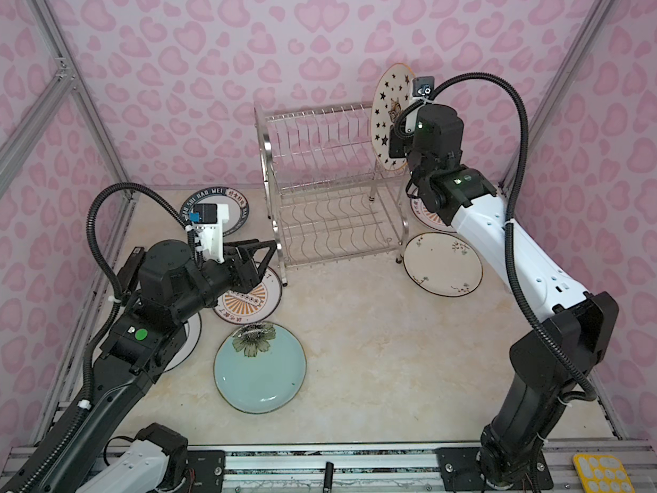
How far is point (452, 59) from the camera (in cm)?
96.4
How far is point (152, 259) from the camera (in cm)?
50.9
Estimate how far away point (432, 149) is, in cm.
59.8
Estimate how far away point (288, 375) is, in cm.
85.1
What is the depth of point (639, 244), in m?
0.81
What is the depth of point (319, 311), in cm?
96.7
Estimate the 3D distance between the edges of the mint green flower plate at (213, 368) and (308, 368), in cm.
20.6
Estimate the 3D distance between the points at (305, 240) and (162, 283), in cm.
57.7
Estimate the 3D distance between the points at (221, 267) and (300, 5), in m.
0.62
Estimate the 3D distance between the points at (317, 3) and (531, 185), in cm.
79.1
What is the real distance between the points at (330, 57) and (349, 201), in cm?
38.6
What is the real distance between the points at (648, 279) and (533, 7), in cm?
61.5
